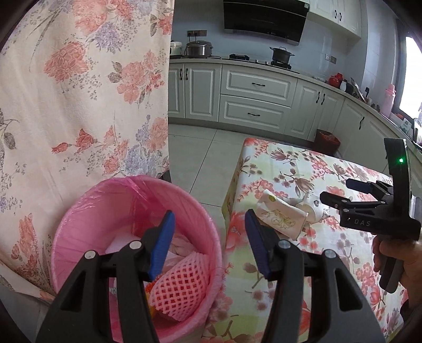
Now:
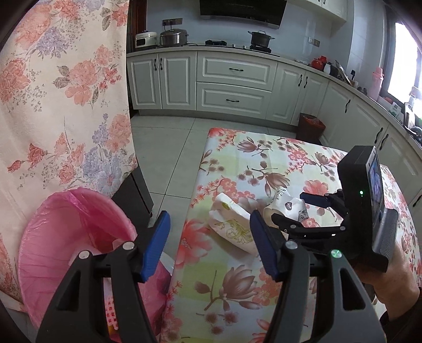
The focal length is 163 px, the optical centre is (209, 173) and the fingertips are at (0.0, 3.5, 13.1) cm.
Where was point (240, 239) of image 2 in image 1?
[282, 225]
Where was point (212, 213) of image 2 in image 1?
[259, 205]
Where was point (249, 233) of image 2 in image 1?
[289, 220]
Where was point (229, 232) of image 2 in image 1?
[273, 219]
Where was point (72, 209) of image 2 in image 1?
[126, 195]
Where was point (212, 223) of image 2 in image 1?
[259, 212]
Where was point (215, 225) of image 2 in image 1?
[262, 214]
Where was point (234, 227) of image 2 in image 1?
[277, 215]
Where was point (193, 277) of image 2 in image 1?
[242, 259]
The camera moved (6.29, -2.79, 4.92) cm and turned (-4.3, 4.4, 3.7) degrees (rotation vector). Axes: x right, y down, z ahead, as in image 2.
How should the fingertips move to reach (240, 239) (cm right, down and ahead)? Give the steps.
Match in image 1: (282, 225)
Lens distortion: large, but it mostly cancels out here
Corrected for the turn = (282, 225) rotated by (4.3, -4.4, -3.7) degrees = (269, 206)
Parallax in y = 206 − 239 = -33 px
Pixels from centre = 206 − 173 = 33 px
Depth = (focal length × move down − pixels from centre × move ahead) / parallax = (163 × (-2.79) − 33 × 4.92) / (-33) = (-454.77 − 162.36) / (-33) = -617.13 / (-33) = 18.7 cm
Right of the camera ≈ 3.8 cm
Down from the camera ≈ 8.1 cm
From the fingertips = (right, down, depth) − fingertips = (3.8, 8.1, 18.7) − (0.0, 3.5, 13.1) = (3.8, 4.6, 5.6) cm
Is that point where the fingertips would close? no
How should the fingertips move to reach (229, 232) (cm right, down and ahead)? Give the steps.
Match in image 1: (273, 219)
Lens distortion: too large to triangulate
Depth by eye ≈ 20.7 cm
Right of the camera ≈ 2.5 cm
Down from the camera ≈ 7.8 cm
From the fingertips = (right, down, depth) − fingertips = (2.5, 7.8, 20.7) − (0.0, 3.5, 13.1) = (2.5, 4.3, 7.6) cm
Is that point where the fingertips would close? no
